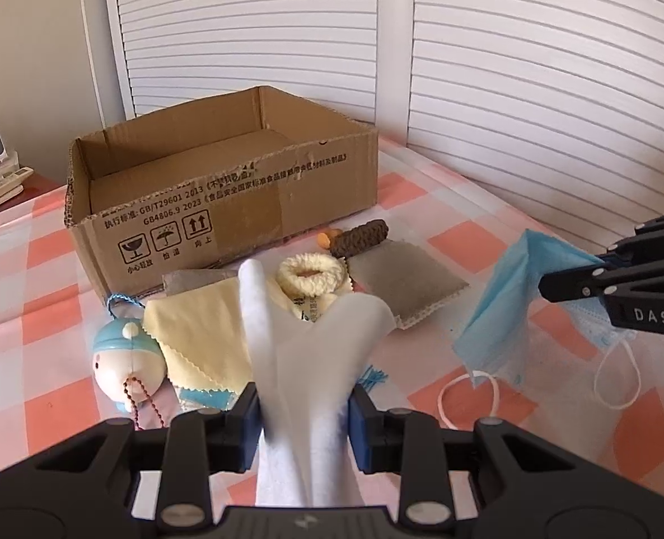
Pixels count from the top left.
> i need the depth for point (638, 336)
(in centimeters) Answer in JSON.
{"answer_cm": 25.3}
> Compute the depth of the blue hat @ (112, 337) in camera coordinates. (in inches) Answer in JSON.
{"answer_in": 8.1}
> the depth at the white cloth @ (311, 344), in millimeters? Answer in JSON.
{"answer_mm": 154}
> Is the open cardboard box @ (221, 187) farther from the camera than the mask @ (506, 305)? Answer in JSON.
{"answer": true}
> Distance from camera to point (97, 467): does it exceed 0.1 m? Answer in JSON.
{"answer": false}
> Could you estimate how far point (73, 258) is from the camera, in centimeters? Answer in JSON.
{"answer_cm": 33.8}
